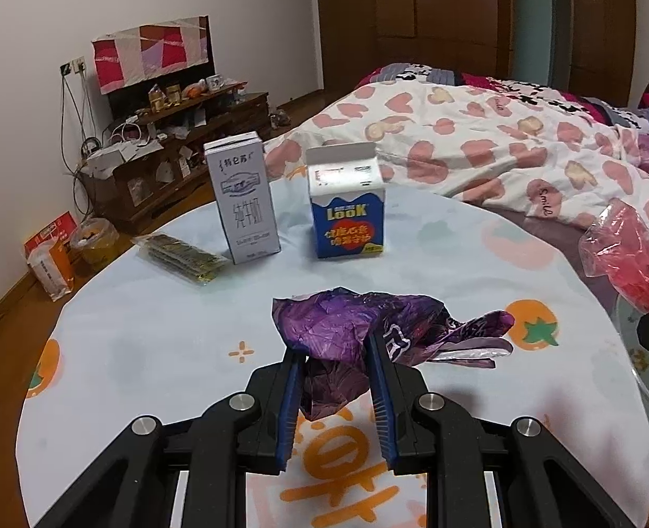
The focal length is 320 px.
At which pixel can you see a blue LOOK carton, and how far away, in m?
(348, 210), 0.316 m

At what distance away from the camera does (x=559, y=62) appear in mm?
2164

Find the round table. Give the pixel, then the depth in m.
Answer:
(151,337), 0.269 m

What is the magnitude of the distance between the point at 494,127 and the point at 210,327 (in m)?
1.017

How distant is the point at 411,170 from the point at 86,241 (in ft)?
4.847

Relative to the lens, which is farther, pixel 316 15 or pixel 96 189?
pixel 316 15

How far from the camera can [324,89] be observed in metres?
3.875

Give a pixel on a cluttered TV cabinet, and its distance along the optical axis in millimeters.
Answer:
(166, 147), 1621 millimeters

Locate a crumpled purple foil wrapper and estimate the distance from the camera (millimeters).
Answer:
[375,321], 118 millimeters

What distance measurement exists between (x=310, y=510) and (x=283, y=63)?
375.3 centimetres

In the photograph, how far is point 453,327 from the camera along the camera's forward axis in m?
0.162

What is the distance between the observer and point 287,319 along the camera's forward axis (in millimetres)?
107

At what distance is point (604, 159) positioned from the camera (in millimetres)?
648

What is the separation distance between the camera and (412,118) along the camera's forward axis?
0.976 m

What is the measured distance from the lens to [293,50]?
10.303 feet

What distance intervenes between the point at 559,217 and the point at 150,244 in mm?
824

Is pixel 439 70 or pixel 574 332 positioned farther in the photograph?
pixel 439 70

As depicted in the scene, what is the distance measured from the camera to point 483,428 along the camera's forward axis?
0.068 m

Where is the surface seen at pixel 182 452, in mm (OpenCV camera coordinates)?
(-34, 45, 63)

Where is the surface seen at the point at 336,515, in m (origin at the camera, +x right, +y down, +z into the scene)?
(0.006, 0.153, 0.154)

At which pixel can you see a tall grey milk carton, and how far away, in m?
(243,200), 0.313 m

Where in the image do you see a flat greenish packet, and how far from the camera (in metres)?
(177, 258), 0.326 metres

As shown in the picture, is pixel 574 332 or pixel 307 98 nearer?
pixel 574 332
